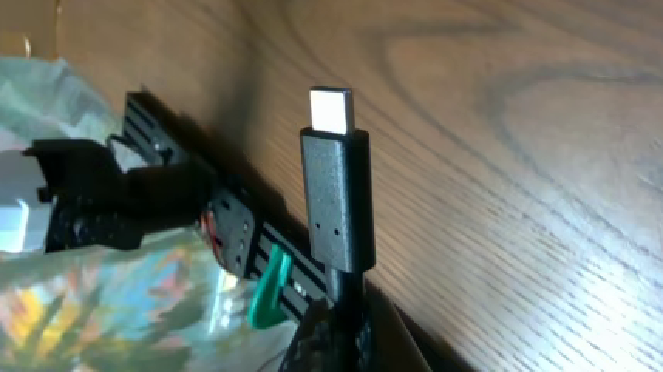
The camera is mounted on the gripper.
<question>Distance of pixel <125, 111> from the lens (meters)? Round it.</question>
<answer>0.61 m.</answer>
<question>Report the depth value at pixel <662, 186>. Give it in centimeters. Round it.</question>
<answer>23 cm.</answer>
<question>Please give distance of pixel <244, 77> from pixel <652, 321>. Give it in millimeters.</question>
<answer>352 mm.</answer>
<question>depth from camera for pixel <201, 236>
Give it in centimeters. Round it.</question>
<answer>48 cm.</answer>
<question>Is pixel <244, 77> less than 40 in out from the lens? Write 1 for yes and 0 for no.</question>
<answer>1</answer>
